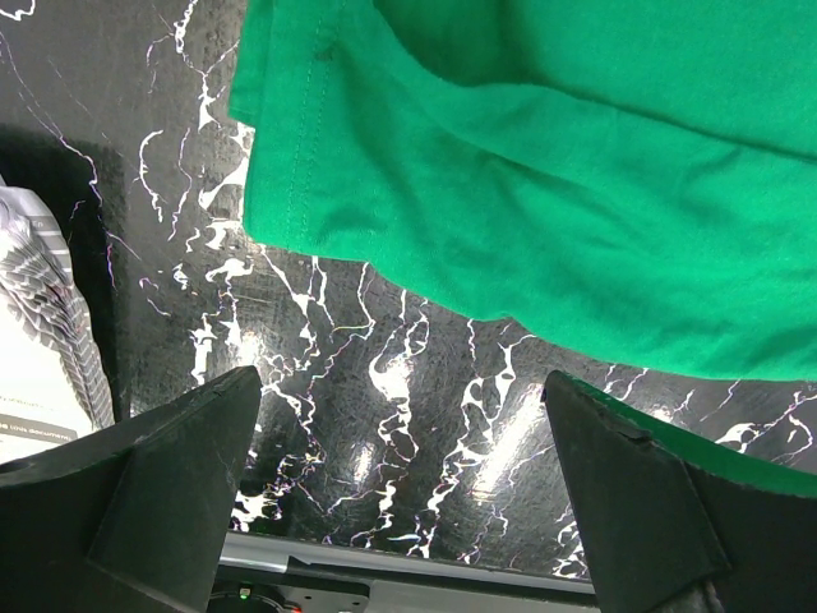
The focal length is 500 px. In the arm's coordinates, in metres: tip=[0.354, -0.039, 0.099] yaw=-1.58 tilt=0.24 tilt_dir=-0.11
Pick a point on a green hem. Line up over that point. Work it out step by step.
Green hem: pixel (536, 192)
Spot straight below the gripper: (402, 269)
Error right in the picture ≈ 0.052 m
Error up in the picture ≈ 0.028 m
Picture right, in the arm's axes = (cos(yaw), sin(yaw)) = (cos(-1.58), sin(-1.58)) = (-0.009, -1.000)
Picture up, in the arm's axes = (-sin(yaw), cos(yaw)) = (1.000, -0.009)
Move = error right × picture right + error up × picture up = 0.052 × (-0.009, -1.000) + 0.028 × (1.000, -0.009) = (0.028, -0.052) m
New position = tip + move = (0.354, -0.039) + (0.028, -0.052) = (0.382, -0.091) m
Distance to move = √(0.028² + (-0.052)²) = 0.059 m
Lined up already (within 0.02 m)? 0.059 ≥ 0.02, so no
